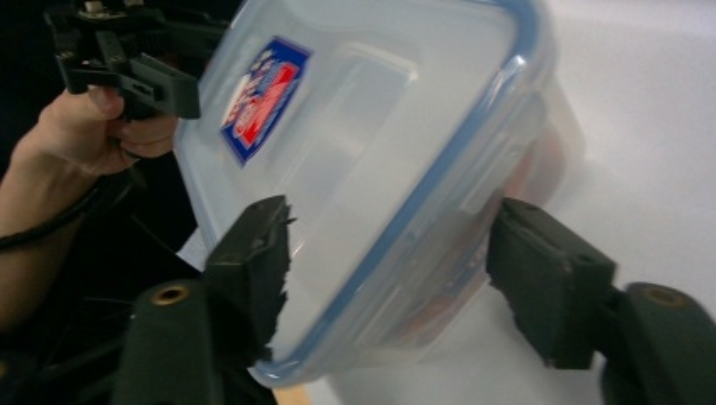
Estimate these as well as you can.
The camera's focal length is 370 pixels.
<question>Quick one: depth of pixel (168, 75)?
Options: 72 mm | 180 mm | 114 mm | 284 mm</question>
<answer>180 mm</answer>
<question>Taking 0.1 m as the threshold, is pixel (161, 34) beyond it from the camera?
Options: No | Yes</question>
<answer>Yes</answer>
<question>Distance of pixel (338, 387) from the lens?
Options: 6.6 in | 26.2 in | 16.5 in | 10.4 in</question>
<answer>6.6 in</answer>
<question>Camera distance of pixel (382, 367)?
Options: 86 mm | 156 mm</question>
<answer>156 mm</answer>
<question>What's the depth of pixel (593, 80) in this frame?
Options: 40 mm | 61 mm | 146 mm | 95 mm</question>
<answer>146 mm</answer>
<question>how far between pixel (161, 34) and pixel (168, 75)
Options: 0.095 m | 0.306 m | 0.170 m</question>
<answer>0.095 m</answer>
